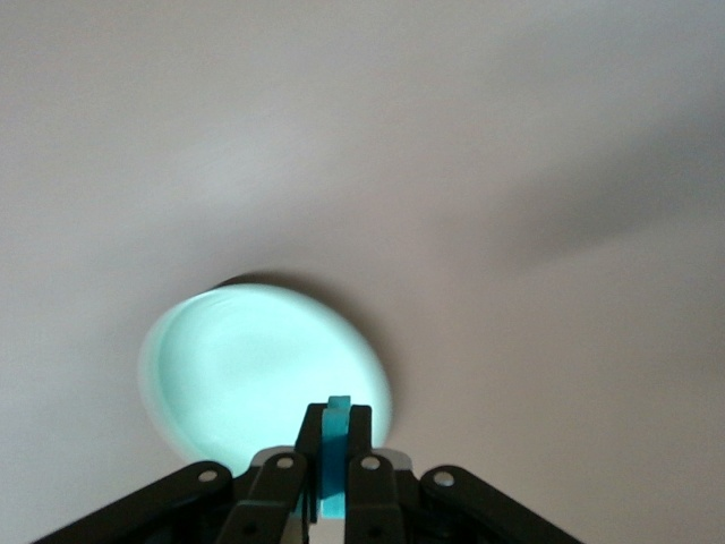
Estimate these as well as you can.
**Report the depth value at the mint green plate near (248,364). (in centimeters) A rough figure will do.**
approximately 37 centimeters

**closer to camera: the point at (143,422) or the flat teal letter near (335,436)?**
the flat teal letter near (335,436)

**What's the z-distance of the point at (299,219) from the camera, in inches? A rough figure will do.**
approximately 13 inches

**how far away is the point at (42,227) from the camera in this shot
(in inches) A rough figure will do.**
approximately 14 inches

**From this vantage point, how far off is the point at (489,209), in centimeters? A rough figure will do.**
approximately 30 centimeters

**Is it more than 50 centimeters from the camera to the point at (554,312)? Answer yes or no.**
no

